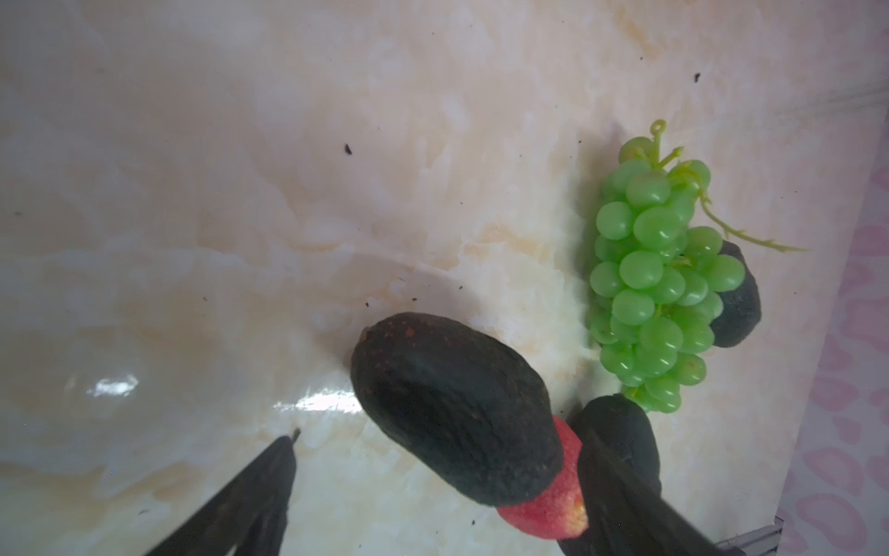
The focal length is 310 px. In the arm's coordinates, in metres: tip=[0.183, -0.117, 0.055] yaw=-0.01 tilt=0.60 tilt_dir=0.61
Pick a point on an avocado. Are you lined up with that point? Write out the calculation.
Avocado: pixel (452, 409)
Going straight down, the gripper lands at: (418, 442)
Error right in the image ≈ 0.010 m
Error up in the image ≈ 0.010 m
Image right, in the arm's axes = (cos(yaw), sin(yaw)) = (cos(-0.01), sin(-0.01)) = (1.000, -0.010)
Image up, in the arm's axes = (-sin(yaw), cos(yaw)) = (0.010, 1.000)
Move = error right × image right + error up × image up = 0.010 × (1.000, -0.010) + 0.010 × (0.010, 1.000) = (0.010, 0.010) m
Goal = tip + move = (0.183, -0.117) + (0.010, 0.010) = (0.193, -0.107) m
Distance to move = √(0.010² + 0.010²) = 0.014 m
Lined up (within 0.02 m)? 0.014 < 0.02, so yes
